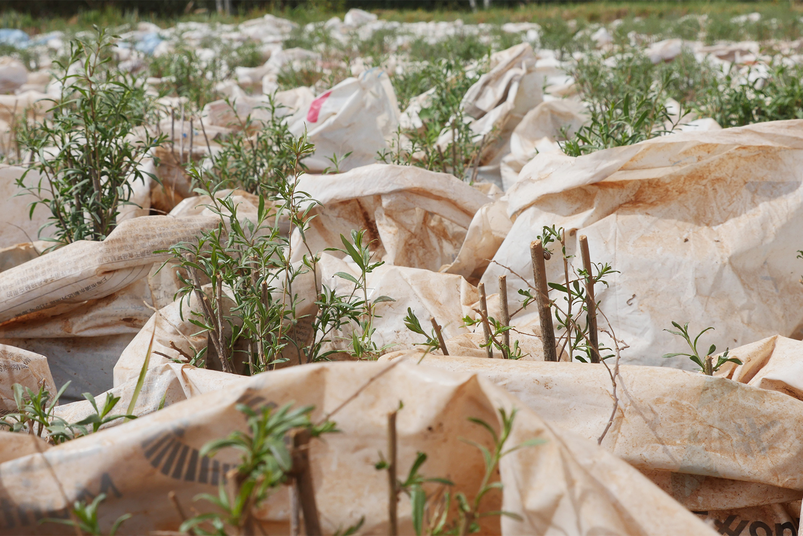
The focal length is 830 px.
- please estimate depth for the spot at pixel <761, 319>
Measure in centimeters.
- 99.8 cm from the camera.
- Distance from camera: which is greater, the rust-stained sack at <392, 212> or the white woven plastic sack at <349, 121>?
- My answer is the white woven plastic sack.
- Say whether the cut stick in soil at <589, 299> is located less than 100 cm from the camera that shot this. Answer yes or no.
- yes
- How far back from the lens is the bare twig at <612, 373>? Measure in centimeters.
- About 80.7 cm from the camera.
